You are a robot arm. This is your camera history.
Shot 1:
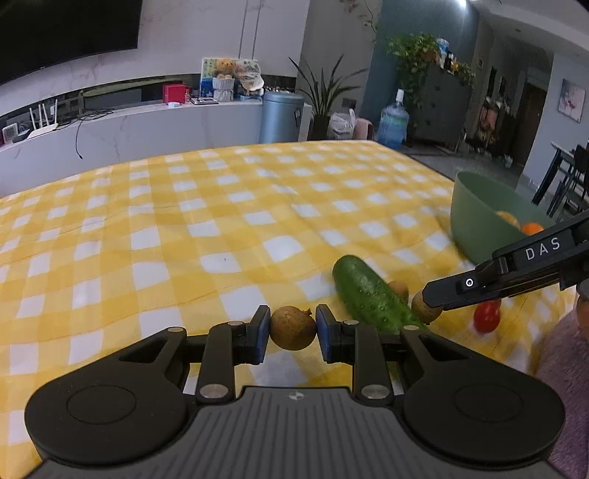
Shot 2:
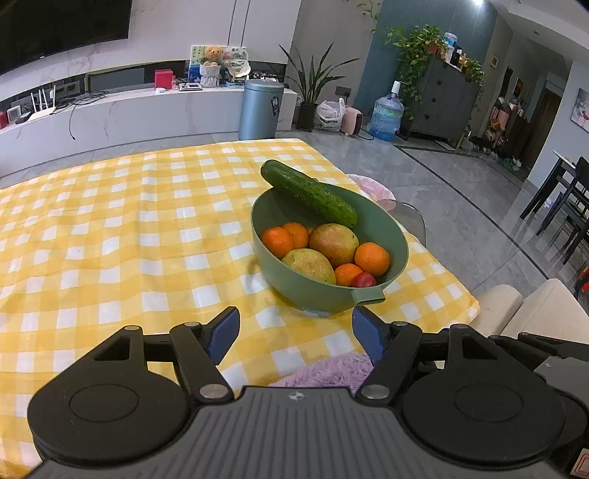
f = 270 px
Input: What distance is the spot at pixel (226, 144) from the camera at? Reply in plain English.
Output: About 62.7 cm from the camera.
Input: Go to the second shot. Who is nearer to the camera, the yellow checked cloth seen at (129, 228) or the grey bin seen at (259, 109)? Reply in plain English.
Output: The yellow checked cloth is in front.
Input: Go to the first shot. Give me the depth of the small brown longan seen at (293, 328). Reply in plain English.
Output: 12.6 cm from the camera.
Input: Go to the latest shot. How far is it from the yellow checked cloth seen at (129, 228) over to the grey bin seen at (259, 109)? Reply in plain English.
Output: They're about 140.4 cm apart.
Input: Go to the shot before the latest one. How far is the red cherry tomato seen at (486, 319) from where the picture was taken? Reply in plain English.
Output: Roughly 19.6 cm.
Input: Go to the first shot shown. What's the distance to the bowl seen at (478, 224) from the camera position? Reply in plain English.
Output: Its depth is about 25.5 cm.
